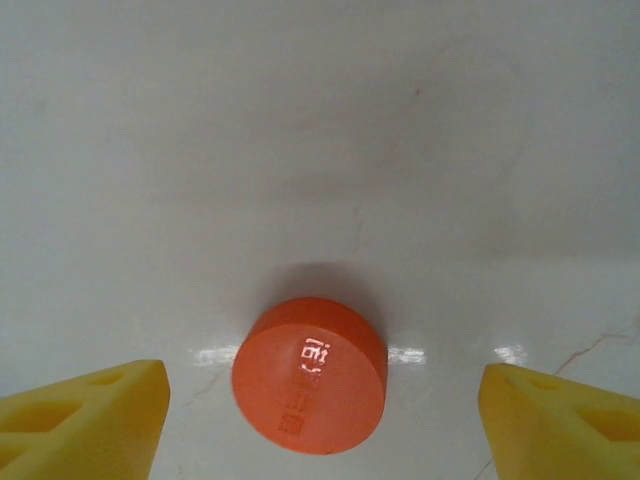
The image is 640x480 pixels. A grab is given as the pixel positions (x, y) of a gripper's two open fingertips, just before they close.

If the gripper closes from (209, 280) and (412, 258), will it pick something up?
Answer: No

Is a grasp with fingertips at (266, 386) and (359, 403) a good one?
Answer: No

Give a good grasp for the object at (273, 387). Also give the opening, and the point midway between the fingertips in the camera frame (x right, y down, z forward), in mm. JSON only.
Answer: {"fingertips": [[219, 332], [414, 401]], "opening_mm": 73, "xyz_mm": [-1, 44, 138]}

